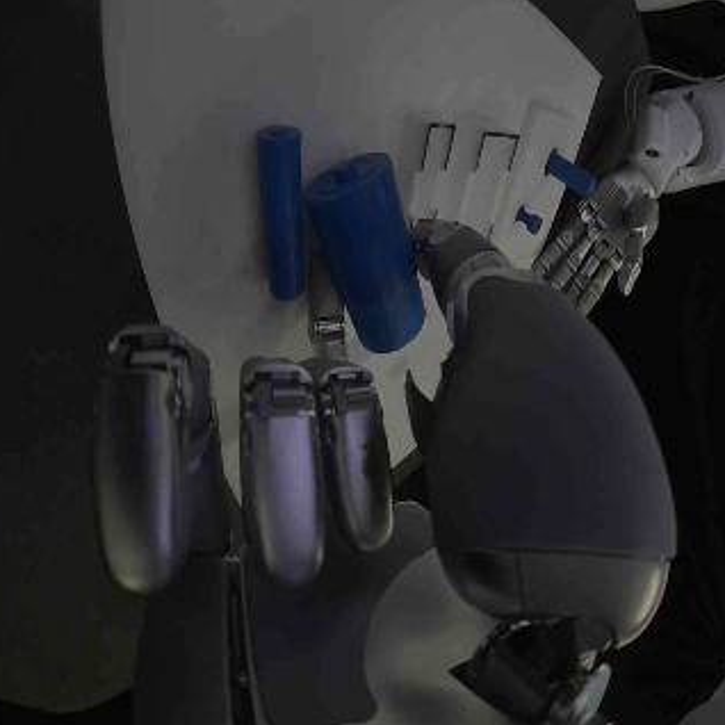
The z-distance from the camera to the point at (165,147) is 3 inches.
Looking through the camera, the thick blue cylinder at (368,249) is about 4 inches away.
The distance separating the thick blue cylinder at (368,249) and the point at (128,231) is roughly 3 inches.
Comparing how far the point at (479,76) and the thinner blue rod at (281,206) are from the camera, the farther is the point at (479,76).
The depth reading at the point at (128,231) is 3 inches.
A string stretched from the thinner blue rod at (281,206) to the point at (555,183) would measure 11 inches.
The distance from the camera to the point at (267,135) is 3 inches.
